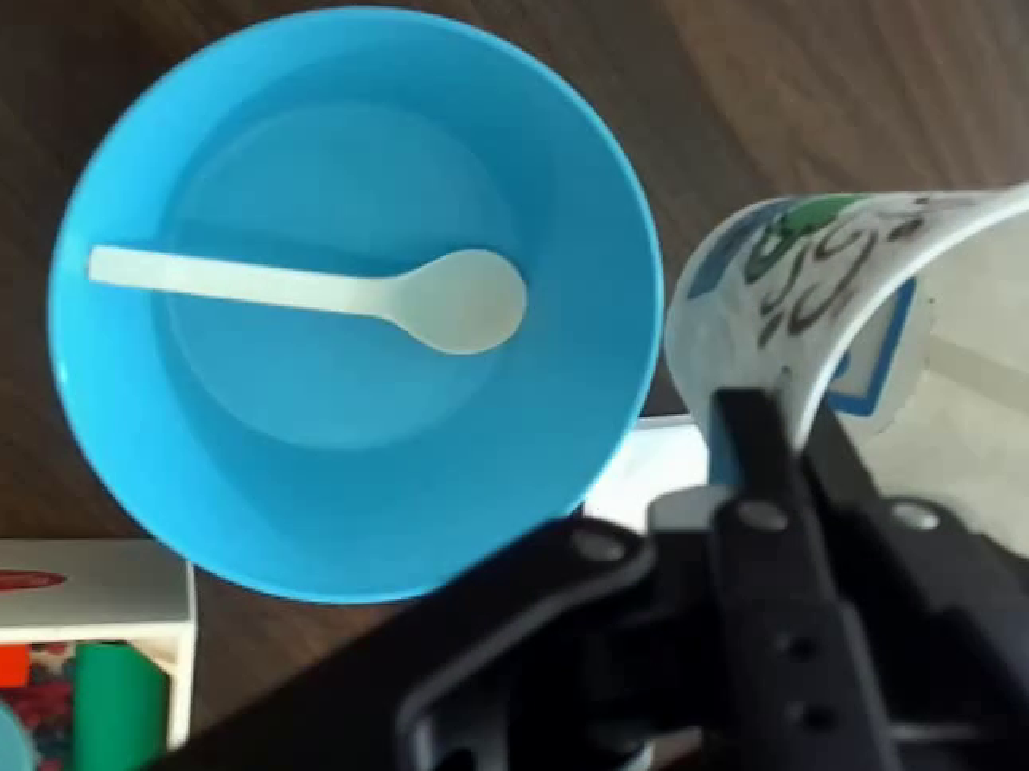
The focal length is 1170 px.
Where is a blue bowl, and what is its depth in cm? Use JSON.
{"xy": [356, 497], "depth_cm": 39.2}
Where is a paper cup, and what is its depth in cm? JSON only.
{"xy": [786, 273], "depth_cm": 19.1}
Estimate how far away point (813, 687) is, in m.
0.092
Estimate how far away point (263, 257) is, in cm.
38.3
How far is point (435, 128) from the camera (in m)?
0.388
